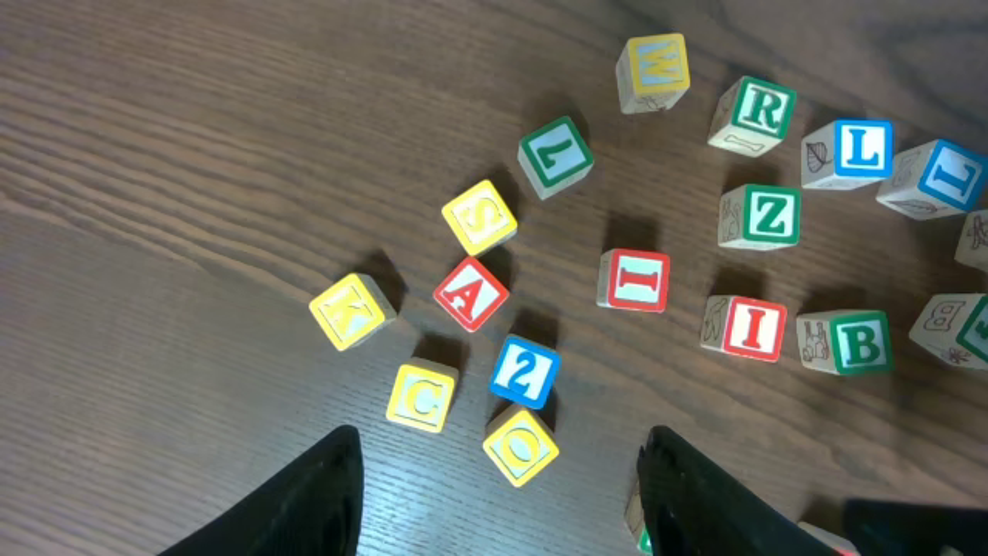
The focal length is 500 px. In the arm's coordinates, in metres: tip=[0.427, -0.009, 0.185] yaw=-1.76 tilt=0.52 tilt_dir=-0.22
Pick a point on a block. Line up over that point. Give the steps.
Block: at (934, 186)
Going straight down, the gripper lands at: (490, 360)
Error right in the image ≈ 0.231 m
Error up in the image ≈ 0.095 m
Image right, in the arm's axes = (cos(yaw), sin(yaw)) = (cos(-1.76), sin(-1.76)) = (-0.188, -0.982)
Image up, in the arm's axes = (-sin(yaw), cos(yaw)) = (0.982, -0.188)
Move = error right × image right + error up × image up = 0.231 × (-0.188, -0.982) + 0.095 × (0.982, -0.188) = (0.050, -0.245) m
New position = tip + move = (0.427, -0.009) + (0.050, -0.245) = (0.477, -0.254) m
Length of the move = √(0.050² + (-0.245)²) = 0.250 m
Lined up already (within 0.02 m)? 0.250 ≥ 0.02, so no
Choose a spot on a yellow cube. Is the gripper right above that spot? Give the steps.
Yellow cube: at (479, 216)
Going straight down, the gripper lands at: (490, 360)
Error right in the image ≈ -0.005 m
Error up in the image ≈ 0.076 m
Image right, in the arm's axes = (cos(yaw), sin(yaw)) = (cos(-1.76), sin(-1.76)) = (-0.188, -0.982)
Image up, in the arm's axes = (-sin(yaw), cos(yaw)) = (0.982, -0.188)
Move = error right × image right + error up × image up = -0.005 × (-0.188, -0.982) + 0.076 × (0.982, -0.188) = (0.076, -0.009) m
New position = tip + move = (0.427, -0.009) + (0.076, -0.009) = (0.503, -0.018) m
Length of the move = √(0.076² + (-0.009)²) = 0.077 m
Lined up (within 0.02 m)? 0.077 ≥ 0.02, so no
